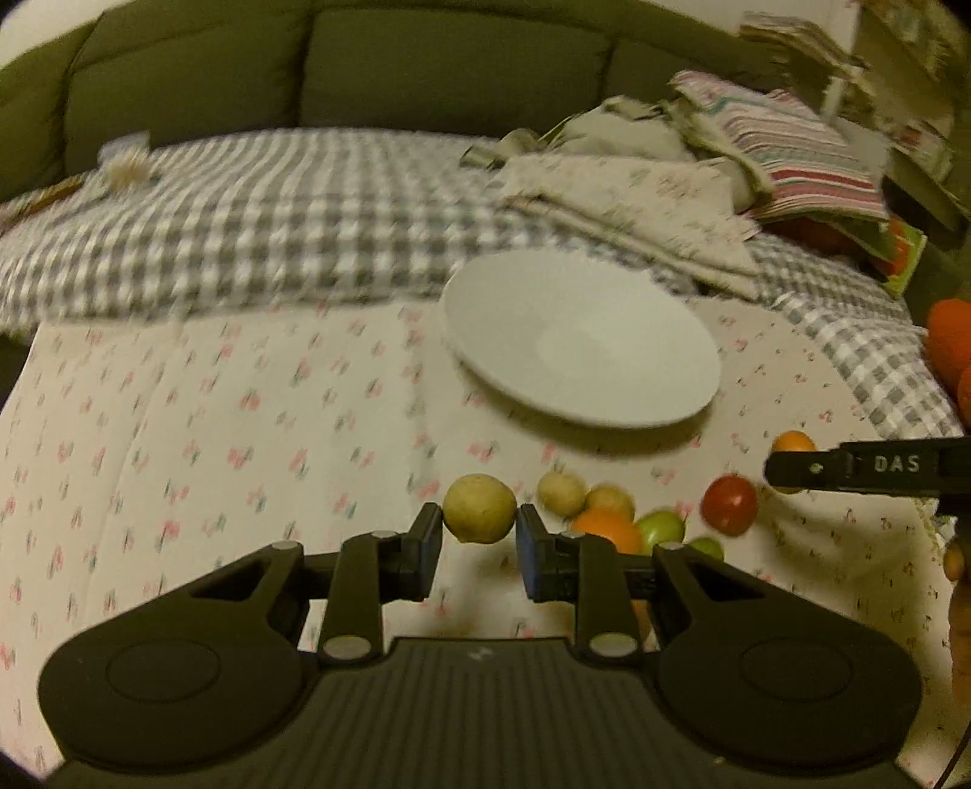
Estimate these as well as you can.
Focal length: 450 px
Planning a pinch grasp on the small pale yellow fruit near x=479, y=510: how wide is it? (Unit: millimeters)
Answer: around 25 millimetres
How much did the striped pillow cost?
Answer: I can't tell its price from a photo.
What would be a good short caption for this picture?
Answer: Gripper at work over a patterned cloth
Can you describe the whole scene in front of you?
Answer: My gripper is holding a small, round, pale yellow object above a light cloth with a small pink and green print. Beyond it are a white dish and a few small round items in red, orange, green and yellow, with another black device labelled DAS at the right. In the background, a gray and white checked cover, folded fabric and a striped pillow lie in front of dark green cushions.
